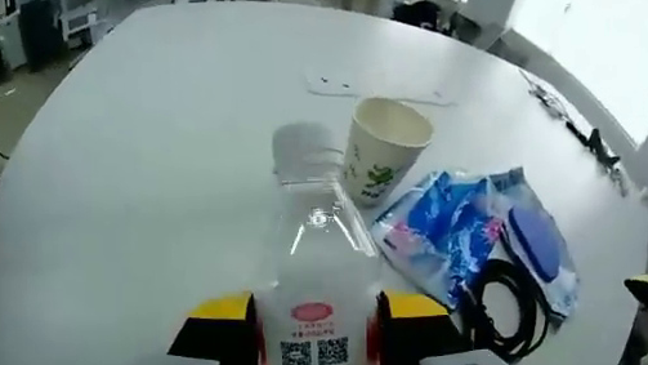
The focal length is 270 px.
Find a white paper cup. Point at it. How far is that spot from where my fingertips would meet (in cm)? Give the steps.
Where the fingertips would meet: pixel (303, 284), depth ≈ 12.4 cm
White paper cup: pixel (375, 141), depth ≈ 19.6 cm
Forward = object depth − fingertip depth = 19.6 − 12.4 = 7.2 cm
Right of the fingertips ≈ 5.2 cm
Down from the fingertips ≈ -7.8 cm
Distance = √(forward² + right² + down²) = √(7.2² + 5.2² + (-7.8)²) = 11.8 cm
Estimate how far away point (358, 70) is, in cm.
45.9
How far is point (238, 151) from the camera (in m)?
0.270
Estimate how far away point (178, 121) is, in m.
0.286
